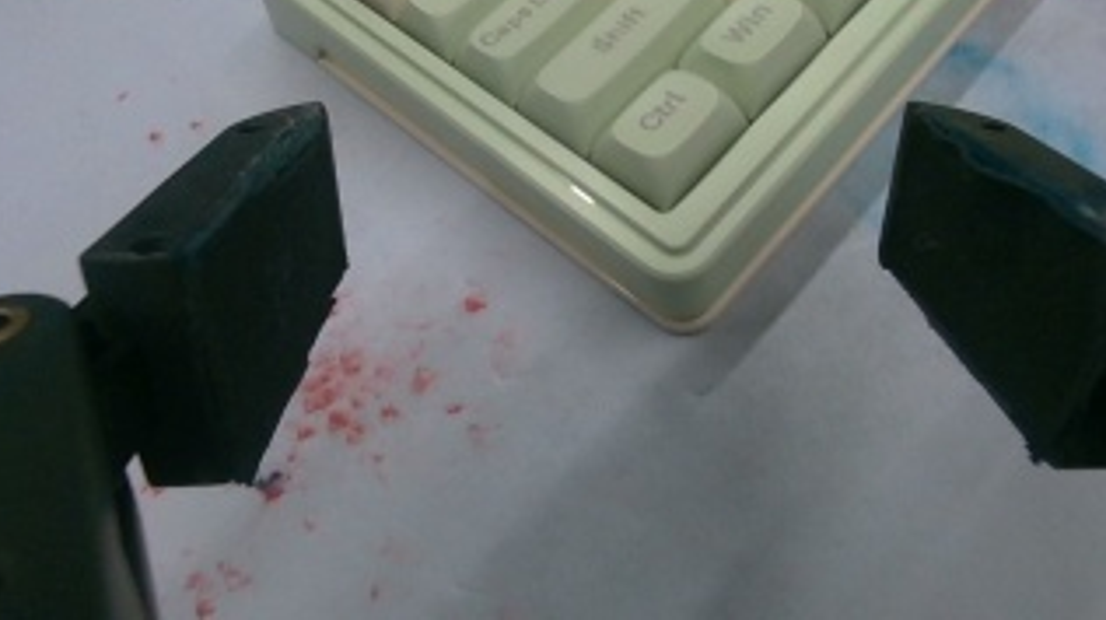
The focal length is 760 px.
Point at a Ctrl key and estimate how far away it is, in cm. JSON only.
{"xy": [680, 124], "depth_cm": 12.7}
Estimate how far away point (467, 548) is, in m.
0.127
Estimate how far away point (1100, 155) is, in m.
0.137
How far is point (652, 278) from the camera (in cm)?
12.6
